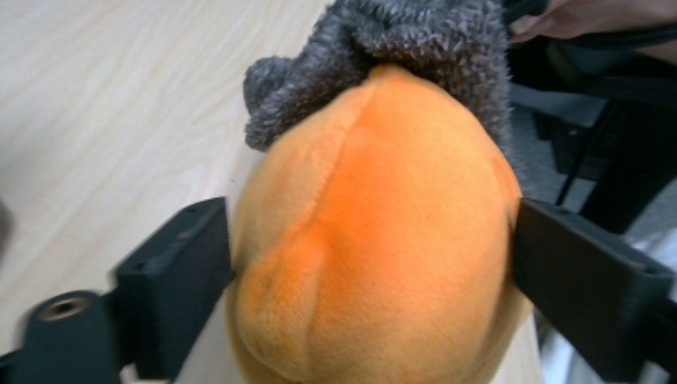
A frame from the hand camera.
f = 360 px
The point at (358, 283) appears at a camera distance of 7.6 centimeters.
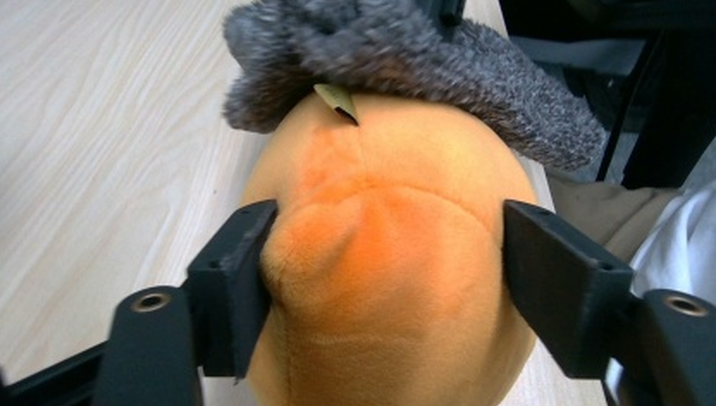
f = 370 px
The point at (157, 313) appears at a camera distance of 6.0 centimeters.
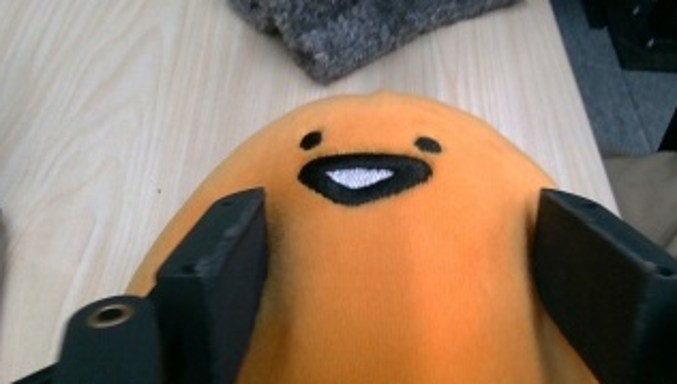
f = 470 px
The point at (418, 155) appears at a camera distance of 10.9 centimeters.
